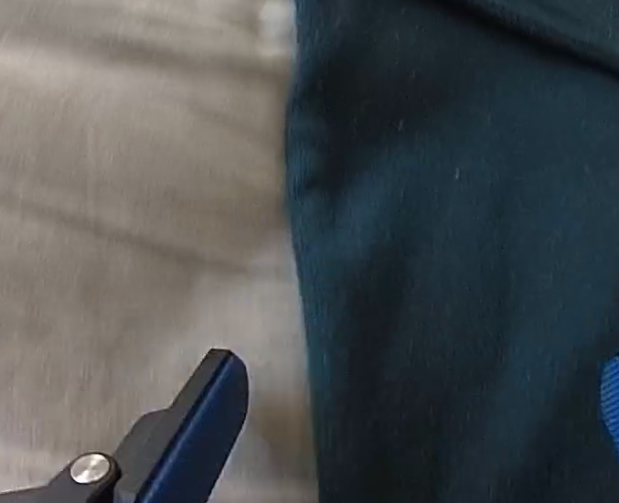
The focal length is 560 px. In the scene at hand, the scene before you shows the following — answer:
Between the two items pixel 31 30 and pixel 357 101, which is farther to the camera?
pixel 357 101

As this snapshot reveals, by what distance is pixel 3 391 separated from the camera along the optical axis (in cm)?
11.4

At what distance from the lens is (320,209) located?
0.545 feet

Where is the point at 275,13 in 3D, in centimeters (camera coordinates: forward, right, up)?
(19.5, -1.5, 8.7)

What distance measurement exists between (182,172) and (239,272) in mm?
33

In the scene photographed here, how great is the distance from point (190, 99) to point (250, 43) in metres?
0.04

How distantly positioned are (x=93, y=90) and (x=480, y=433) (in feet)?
0.50

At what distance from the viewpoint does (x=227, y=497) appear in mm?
124

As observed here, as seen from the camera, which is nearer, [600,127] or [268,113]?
[268,113]

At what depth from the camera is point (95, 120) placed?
150 millimetres

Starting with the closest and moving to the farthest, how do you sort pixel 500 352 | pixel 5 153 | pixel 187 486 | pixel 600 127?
pixel 187 486 → pixel 5 153 → pixel 500 352 → pixel 600 127

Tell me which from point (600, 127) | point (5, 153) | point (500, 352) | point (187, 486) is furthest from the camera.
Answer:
point (600, 127)

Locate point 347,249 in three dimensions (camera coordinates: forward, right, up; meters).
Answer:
(0.164, 0.011, 0.001)

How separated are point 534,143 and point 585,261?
0.06 m

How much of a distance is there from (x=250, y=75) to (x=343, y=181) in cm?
4.7

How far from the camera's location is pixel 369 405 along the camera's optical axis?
0.15 meters

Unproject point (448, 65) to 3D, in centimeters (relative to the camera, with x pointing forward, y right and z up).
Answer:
(21.9, 5.7, 7.8)

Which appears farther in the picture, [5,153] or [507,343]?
[507,343]

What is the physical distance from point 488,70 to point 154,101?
0.486 ft

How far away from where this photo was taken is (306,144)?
0.17 m

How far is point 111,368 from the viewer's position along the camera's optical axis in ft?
0.41

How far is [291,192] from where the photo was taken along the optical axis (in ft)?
0.55

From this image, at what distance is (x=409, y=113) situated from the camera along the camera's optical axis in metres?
0.20
